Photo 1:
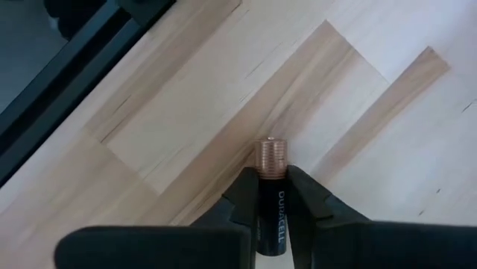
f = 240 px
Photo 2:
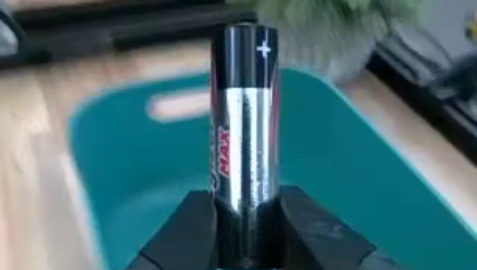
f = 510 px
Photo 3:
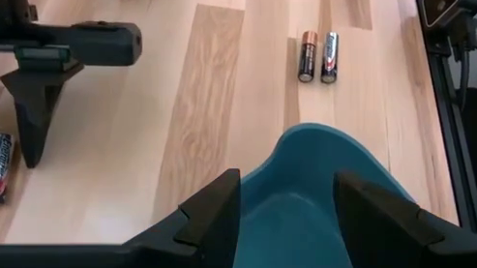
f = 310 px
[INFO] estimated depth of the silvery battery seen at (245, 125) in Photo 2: 10.5 centimetres.
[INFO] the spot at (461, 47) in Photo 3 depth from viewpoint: 27.3 centimetres.
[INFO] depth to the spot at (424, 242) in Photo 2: 23.4 centimetres.
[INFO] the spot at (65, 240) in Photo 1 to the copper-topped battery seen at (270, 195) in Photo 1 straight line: 7.0 centimetres.
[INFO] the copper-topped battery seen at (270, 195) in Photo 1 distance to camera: 9.4 centimetres.
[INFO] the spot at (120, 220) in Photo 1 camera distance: 10.8 centimetres.
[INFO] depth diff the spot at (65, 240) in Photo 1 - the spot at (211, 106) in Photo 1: -7.4 centimetres.
